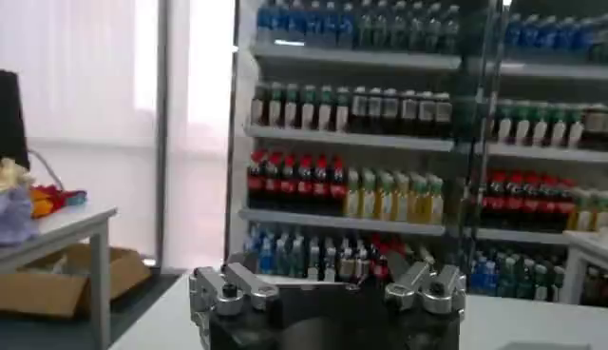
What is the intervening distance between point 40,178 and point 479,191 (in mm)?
2533

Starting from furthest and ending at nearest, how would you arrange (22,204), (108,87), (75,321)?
1. (108,87)
2. (75,321)
3. (22,204)

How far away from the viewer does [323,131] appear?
52.89 inches

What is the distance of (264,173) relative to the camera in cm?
136.6

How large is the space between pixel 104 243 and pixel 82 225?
0.485 ft

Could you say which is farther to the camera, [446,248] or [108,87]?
[108,87]

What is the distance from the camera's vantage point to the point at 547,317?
0.541 meters

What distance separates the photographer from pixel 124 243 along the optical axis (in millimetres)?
2100

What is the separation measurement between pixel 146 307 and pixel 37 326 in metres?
0.499

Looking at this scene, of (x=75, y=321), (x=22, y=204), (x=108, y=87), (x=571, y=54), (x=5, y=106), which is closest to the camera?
(x=22, y=204)

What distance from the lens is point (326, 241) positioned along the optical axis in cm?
149.0

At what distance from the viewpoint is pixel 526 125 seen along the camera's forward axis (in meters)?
1.310

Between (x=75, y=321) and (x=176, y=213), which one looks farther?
(x=176, y=213)

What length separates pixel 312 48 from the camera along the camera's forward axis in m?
1.355

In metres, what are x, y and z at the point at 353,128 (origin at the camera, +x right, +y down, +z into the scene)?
(0.212, -0.217, 1.362)

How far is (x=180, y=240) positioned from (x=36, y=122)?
3.962 feet

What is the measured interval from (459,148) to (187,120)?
5.061ft

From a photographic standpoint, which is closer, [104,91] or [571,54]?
[571,54]

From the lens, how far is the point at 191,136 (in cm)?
196.6

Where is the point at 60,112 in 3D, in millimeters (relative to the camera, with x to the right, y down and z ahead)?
(-1578, -427, 2004)

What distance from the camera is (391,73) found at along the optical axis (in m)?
1.497

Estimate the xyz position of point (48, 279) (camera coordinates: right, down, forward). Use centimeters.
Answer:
(-135.8, 53.0, 164.9)

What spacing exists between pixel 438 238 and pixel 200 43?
1710mm
